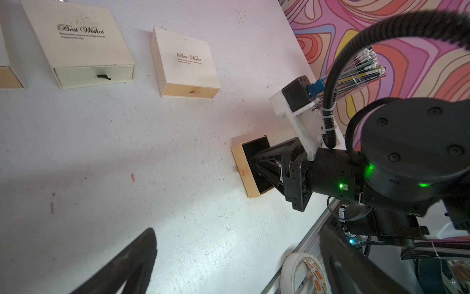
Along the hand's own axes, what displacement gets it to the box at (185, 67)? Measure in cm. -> In gripper coordinates, the offset from the fingertips to the box at (185, 67) is 7.8 centimeters left, 7.2 centimeters up and 21.4 centimeters forward.
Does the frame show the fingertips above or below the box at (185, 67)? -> The fingertips appear below the box at (185, 67) in the frame.
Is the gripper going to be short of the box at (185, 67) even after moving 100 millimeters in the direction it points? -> Yes.
